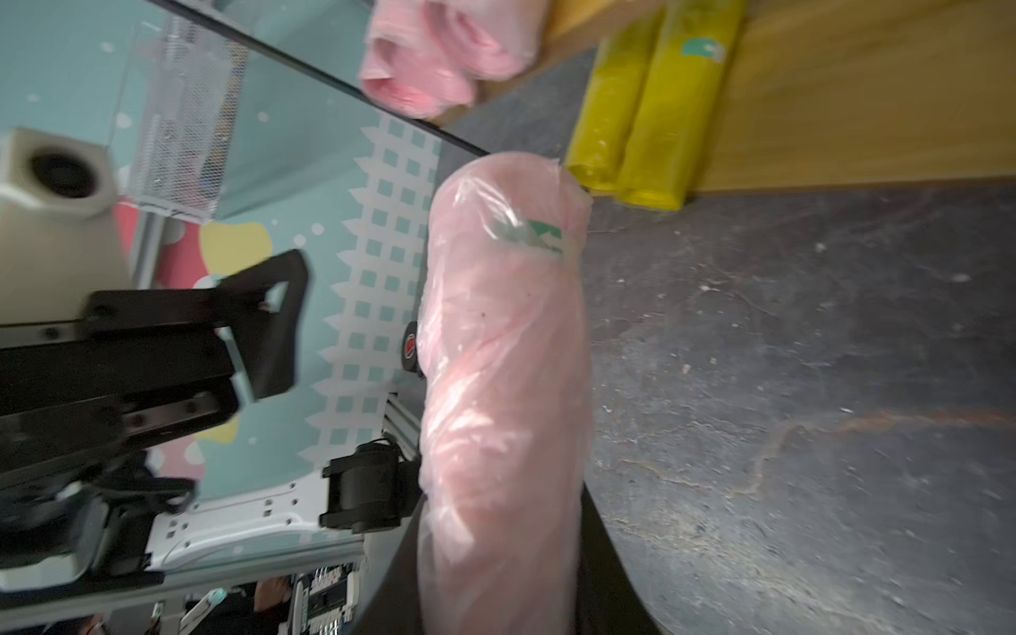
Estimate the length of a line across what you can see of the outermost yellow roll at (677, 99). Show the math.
Physical size ≈ 4.9 cm
Opposite edges: (644, 89), (712, 110)
Size in pixels = √((712 − 644)² + (110 − 89)²) = 71 px
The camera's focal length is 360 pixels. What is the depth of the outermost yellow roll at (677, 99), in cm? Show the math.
Depth = focal length × physical size ÷ size in pixels = 360 × 4.9 ÷ 71 = 24.8 cm
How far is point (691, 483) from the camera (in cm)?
23.9
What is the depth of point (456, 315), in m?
0.089
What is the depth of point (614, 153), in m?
0.279
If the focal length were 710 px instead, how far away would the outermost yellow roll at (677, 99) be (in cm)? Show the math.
Depth = focal length × physical size ÷ size in pixels = 710 × 4.9 ÷ 71 = 49.0 cm
